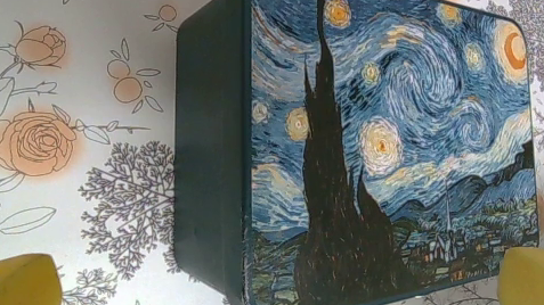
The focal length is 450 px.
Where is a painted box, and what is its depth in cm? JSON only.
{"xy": [354, 147], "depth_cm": 16.8}
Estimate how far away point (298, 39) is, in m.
0.159
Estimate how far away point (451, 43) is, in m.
0.204
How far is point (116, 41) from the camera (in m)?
0.199
